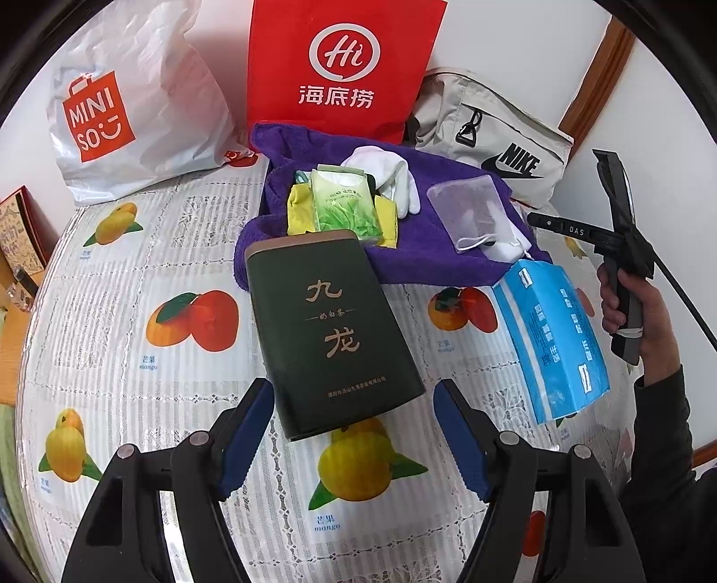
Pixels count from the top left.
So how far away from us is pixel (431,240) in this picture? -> approximately 11.3 inches
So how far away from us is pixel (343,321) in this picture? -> approximately 5.9 inches
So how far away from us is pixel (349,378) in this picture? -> approximately 5.3 inches
